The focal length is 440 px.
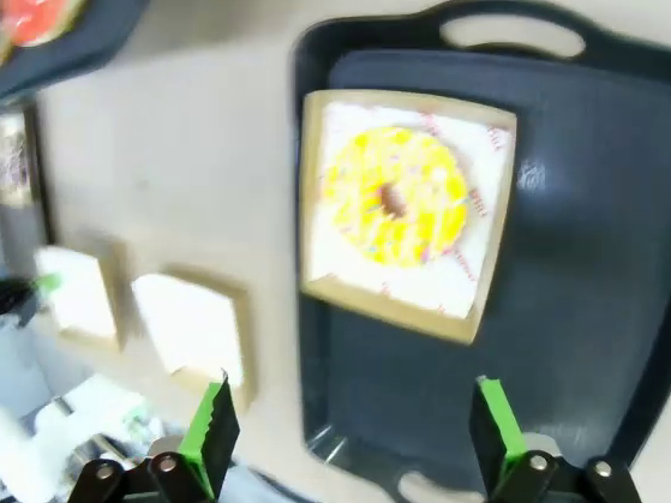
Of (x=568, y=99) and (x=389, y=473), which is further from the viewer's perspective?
(x=389, y=473)

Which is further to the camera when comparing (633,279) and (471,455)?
(471,455)

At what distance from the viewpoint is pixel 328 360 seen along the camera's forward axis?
0.374 metres

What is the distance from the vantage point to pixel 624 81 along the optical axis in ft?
0.659

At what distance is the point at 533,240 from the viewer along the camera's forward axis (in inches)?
10.20

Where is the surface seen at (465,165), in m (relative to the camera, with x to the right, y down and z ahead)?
(0.079, -0.053, 0.255)

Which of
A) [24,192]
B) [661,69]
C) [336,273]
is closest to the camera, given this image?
[661,69]

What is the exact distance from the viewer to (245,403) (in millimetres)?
448

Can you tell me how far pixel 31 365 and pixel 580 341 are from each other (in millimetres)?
4260

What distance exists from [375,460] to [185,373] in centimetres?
24.9

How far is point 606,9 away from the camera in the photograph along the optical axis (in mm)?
190

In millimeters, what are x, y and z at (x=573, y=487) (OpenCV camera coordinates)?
(54, 54, 79)

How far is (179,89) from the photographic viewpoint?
358 mm

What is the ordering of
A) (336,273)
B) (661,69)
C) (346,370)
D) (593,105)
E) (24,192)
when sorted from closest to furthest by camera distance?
(661,69)
(593,105)
(336,273)
(346,370)
(24,192)

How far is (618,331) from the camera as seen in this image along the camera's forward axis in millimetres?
245

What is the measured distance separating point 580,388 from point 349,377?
7.60 inches

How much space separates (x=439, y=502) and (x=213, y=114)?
0.405 metres

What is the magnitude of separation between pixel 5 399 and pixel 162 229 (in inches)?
154.46

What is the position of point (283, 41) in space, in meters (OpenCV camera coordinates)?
(-0.039, -0.156, 0.296)

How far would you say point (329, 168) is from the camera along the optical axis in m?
0.277

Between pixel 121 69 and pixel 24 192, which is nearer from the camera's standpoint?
pixel 121 69

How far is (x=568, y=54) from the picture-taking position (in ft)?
0.693

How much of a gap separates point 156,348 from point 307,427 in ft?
0.819
